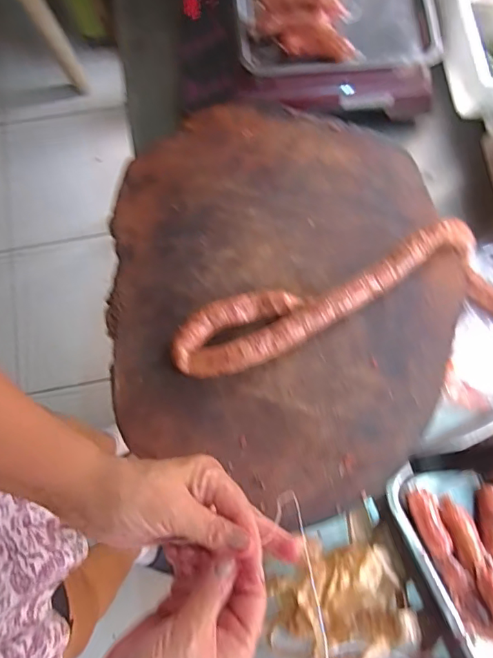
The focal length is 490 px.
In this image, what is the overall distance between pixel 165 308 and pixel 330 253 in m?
0.186

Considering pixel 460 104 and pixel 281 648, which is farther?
pixel 460 104

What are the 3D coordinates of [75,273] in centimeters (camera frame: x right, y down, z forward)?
(-44.6, -14.9, 133.7)

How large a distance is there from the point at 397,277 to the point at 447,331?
0.256ft

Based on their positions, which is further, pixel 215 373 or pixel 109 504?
pixel 215 373

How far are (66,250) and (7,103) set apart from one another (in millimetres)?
487

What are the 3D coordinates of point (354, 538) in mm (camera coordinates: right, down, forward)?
(125, 237, 556)

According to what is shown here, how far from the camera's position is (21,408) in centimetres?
34.5

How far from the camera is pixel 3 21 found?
1.433 metres

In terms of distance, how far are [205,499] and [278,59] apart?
505 millimetres

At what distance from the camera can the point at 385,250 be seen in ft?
1.702

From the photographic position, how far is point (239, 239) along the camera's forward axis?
0.540 metres

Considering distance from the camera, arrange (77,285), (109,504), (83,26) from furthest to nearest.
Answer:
(83,26), (77,285), (109,504)

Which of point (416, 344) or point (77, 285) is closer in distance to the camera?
point (416, 344)

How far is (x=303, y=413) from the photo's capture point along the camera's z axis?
0.498 metres

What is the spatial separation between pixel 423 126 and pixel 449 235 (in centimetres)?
24.3

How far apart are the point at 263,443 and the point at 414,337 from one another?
191 mm

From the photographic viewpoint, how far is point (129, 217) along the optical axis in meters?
0.551

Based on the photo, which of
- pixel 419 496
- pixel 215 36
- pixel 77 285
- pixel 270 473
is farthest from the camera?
pixel 77 285

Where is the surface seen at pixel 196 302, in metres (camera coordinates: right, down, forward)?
(-0.051, -0.029, 0.526)

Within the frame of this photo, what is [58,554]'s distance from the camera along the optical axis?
20.17 inches

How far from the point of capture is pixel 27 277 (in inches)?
52.36

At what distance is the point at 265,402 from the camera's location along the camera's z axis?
1.652ft
